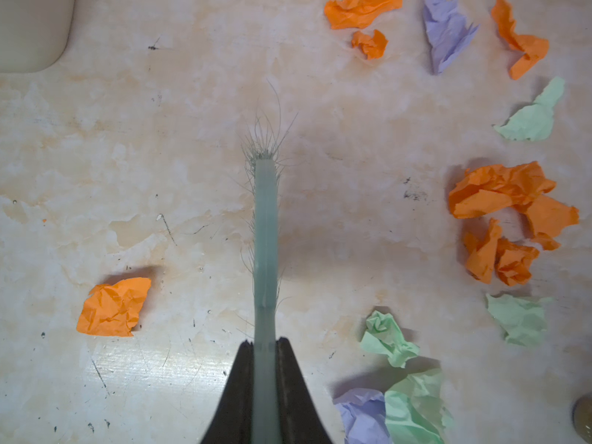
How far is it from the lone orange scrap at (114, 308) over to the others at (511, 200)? About 15.2 inches
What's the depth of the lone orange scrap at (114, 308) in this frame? About 8.2 inches
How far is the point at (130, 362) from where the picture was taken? About 8.6 inches
